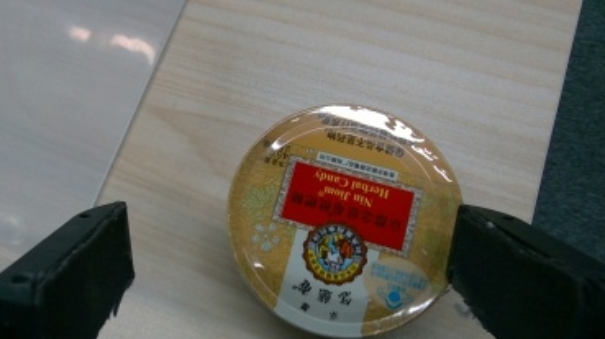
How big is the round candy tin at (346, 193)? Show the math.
Real span ≈ 6.9 cm
Endpoints: (322, 333), (361, 107)
Span in the image = √((361 − 322)² + (333 − 107)²) = 229 px
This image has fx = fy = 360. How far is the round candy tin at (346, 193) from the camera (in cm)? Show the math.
Distance from the camera = focal length × real span ÷ span in the image = 360 × 6.9 ÷ 229 = 10.8 cm
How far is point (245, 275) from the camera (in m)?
0.11
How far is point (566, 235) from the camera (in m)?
0.72
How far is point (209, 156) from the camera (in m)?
0.14
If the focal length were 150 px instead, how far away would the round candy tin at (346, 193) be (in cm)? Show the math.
Distance from the camera = focal length × real span ÷ span in the image = 150 × 6.9 ÷ 229 = 4.5 cm
